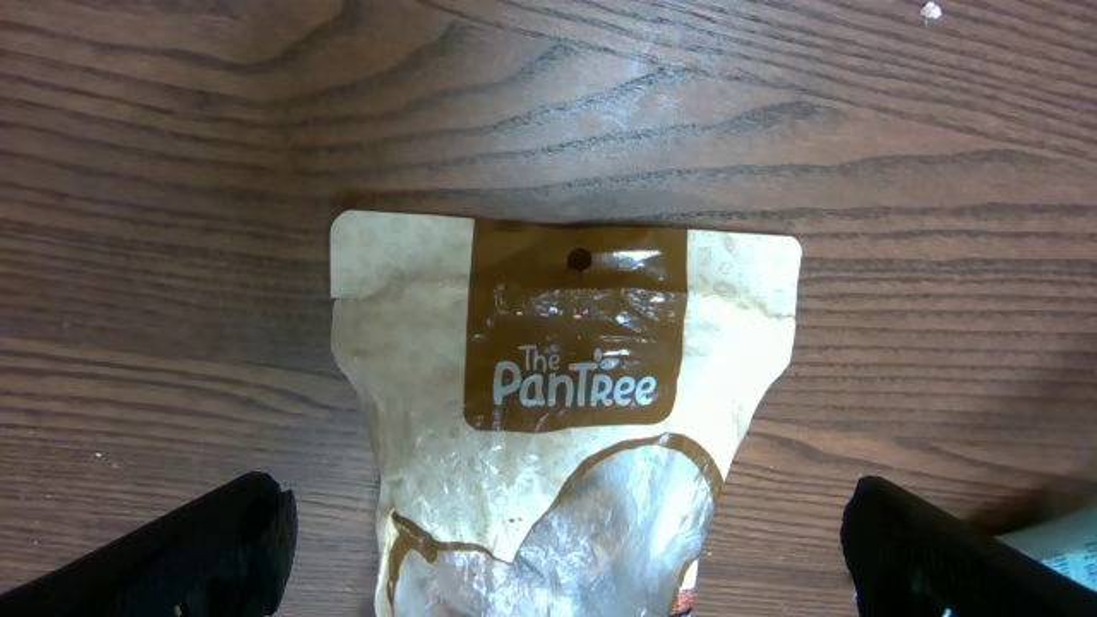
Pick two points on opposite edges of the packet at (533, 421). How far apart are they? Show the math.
True size ~ 13.3 cm
Opposite edges: (368, 413), (742, 433)
Apparent size = sqrt((742 - 368)**2 + (433 - 413)**2) = 375 px
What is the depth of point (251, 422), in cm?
20.1
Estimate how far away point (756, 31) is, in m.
0.174
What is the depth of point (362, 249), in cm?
17.2
